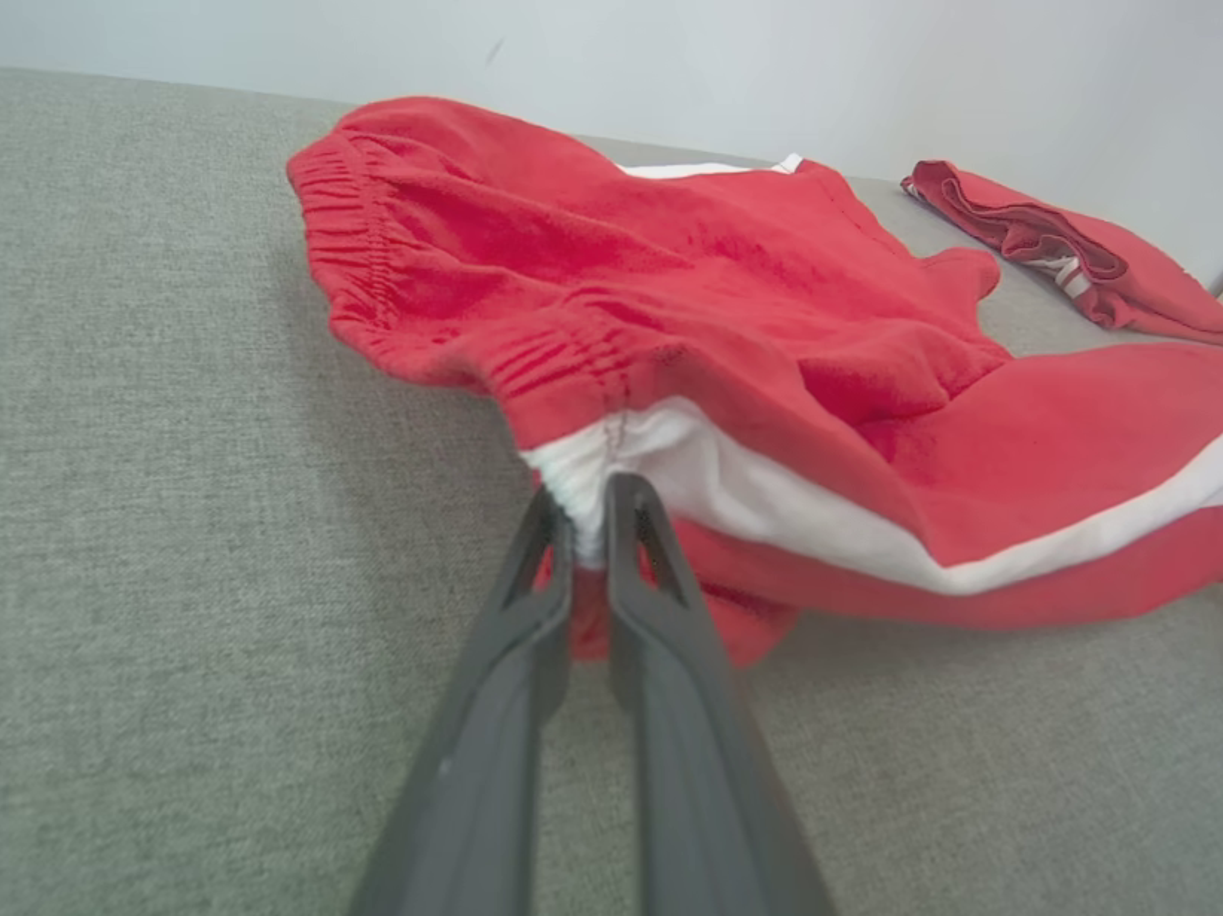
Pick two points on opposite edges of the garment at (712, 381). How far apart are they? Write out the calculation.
True span ≈ 27.7 cm
Opposite edges: (298, 193), (1178, 594)
Span in the image = √((1178 − 298)² + (594 − 193)²) = 967 px
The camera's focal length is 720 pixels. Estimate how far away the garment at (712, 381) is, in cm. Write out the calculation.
Depth = focal length × true span / span in the image = 720 × 27.7 / 967 = 20.6 cm
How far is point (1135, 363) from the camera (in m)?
0.249
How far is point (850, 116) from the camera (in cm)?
68.3
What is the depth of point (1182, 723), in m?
0.210
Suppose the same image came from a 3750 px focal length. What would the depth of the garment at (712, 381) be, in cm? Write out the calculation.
Depth = focal length × true span / span in the image = 3750 × 27.7 / 967 = 107.4 cm
